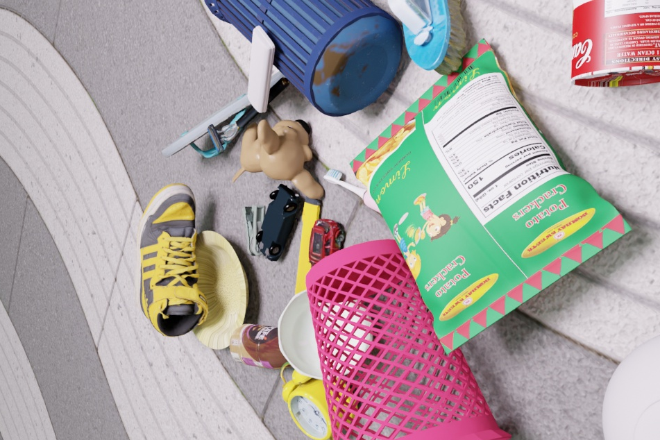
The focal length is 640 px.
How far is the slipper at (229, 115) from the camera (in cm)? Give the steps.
Edge pixels: (168, 155), (285, 77)
True span parallel to the image plane ~ 20.4 cm
Apparent span = sqrt((285 - 168)**2 + (155 - 77)**2) = 141 px
Depth = focal length * true span / apparent span = 640 * 20.4 / 141 = 92.6 cm
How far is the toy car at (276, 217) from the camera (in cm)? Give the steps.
Edge pixels: (290, 188), (267, 258)
True span parallel to the image plane ~ 10.3 cm
Apparent span = sqrt((290 - 267)**2 + (258 - 188)**2) = 74 px
Depth = focal length * true span / apparent span = 640 * 10.3 / 74 = 89.1 cm
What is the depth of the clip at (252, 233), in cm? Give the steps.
Edge pixels: (254, 205), (254, 256)
True span parallel to the image plane ~ 7.5 cm
Apparent span = 256 - 205 = 51 px
Depth = focal length * true span / apparent span = 640 * 7.5 / 51 = 94.1 cm
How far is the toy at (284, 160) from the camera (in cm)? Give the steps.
Edge pixels: (232, 181), (317, 181)
True span parallel to the image plane ~ 11.2 cm
Apparent span = 317 - 232 = 85 px
Depth = focal length * true span / apparent span = 640 * 11.2 / 85 = 84.3 cm
